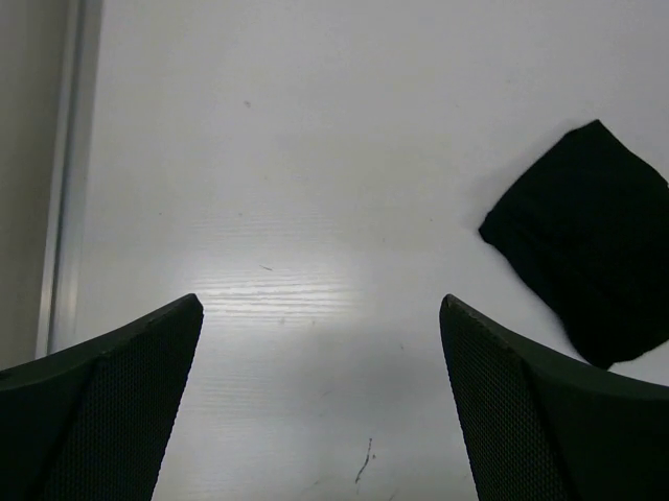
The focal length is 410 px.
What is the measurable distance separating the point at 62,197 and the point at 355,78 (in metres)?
0.312

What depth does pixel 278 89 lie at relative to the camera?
413 mm

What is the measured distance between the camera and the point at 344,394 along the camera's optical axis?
370 mm

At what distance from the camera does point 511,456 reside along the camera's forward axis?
87 mm

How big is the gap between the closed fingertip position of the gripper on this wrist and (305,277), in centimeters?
23.6

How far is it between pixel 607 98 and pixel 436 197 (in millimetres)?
217

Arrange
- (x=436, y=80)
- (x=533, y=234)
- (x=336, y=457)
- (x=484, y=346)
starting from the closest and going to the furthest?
(x=484, y=346) < (x=336, y=457) < (x=533, y=234) < (x=436, y=80)

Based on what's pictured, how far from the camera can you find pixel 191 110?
1.333 ft

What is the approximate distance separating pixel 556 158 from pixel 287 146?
10.56 inches

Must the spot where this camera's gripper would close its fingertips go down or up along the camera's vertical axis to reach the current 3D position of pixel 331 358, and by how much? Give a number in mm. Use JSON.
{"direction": "down", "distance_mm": 78}

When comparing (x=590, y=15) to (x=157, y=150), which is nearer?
(x=157, y=150)

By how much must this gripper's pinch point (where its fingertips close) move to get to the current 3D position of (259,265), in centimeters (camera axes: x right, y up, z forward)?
(-6.4, 0.6, 23.5)

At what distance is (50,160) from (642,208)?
594 millimetres

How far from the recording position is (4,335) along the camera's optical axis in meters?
0.369

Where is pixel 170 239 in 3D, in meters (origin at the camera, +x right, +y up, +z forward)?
(-0.154, 0.014, 0.386)

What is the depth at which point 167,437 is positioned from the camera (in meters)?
0.120

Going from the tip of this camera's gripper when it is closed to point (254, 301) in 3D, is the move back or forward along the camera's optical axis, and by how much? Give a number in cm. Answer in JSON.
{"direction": "forward", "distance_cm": 23.0}

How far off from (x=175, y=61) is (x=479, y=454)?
17.44 inches

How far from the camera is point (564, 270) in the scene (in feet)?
1.266

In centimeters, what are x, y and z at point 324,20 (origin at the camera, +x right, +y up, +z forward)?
(-1.0, 24.6, 42.8)

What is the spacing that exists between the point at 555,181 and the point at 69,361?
1.412ft

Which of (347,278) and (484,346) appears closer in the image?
(484,346)

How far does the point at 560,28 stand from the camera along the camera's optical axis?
437 mm

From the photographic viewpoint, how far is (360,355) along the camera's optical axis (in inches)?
14.78

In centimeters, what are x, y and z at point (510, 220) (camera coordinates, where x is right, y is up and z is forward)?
(16.8, 3.2, 39.1)

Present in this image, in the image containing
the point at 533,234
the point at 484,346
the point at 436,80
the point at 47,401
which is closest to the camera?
the point at 47,401
